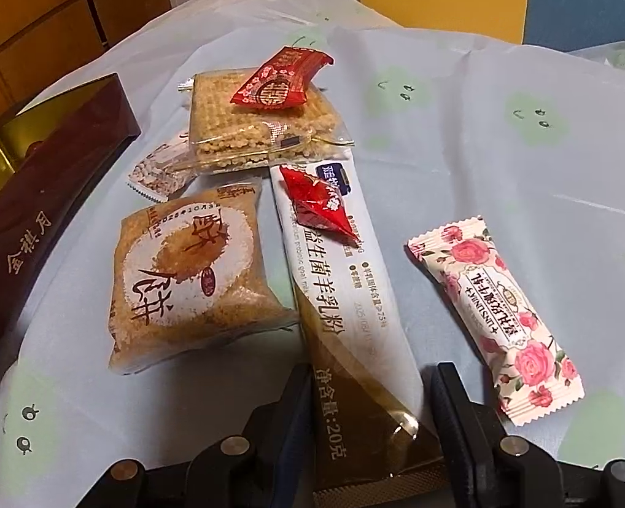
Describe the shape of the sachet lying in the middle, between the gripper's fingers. It is a long, narrow, flat rectangle.
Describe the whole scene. Several packaged snacks and sweets lie on a pale cloth with smiling green face patterns, along with a long sachet printed with Chinese text. Part of an open dark box with a gold-coloured inside is at the left edge. Black gripper fingers reach in from the bottom.
Which one's further back, the spot at (422, 492) or the spot at (180, 402)? The spot at (180, 402).
Please determine whether the spot near (191, 276) is closer to the camera than the spot at (56, 313). (Y/N) Y
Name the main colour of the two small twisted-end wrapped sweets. The two small wrapped sweets are mainly red.
Taking depth into account, what's the distance between the spot near (191, 276) and the rose-printed bar near (495, 319)? Somewhere around 10.7 cm.
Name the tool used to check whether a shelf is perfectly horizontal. A spirit level.
How much distance separates the camera from the spot at (524, 325)? Estimated at 11.0 cm.
